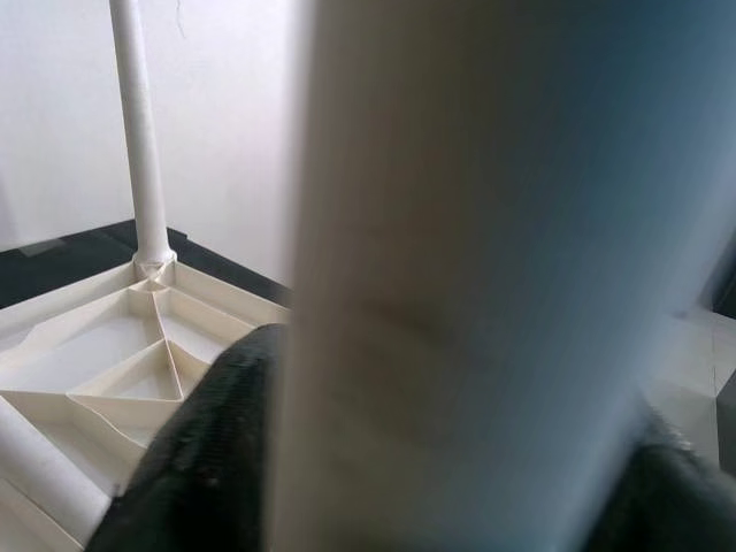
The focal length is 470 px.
For my depth test, please say which of point x=234, y=397 and point x=122, y=388 is the farther object. Reply in plain English.
Point x=122, y=388, I'd say.

From where this photo was taken, how far away is point x=115, y=365 (mm)? Reply in plain English.
Roughly 457 mm.

How far away does point x=369, y=22 sit from the point where this was shot (mm)? Reply in plain English.
Approximately 67 mm.

depth from camera for point x=374, y=300
(Unit: mm) Reply in plain English.
70 mm or so.

Estimate the distance that separates point x=369, y=22 and point x=467, y=434. (Unit: mm) Reply in plain English.
About 61 mm.

How far from the camera would you say point x=575, y=326 is (mm)? Reply in plain English.
63 mm, roughly.

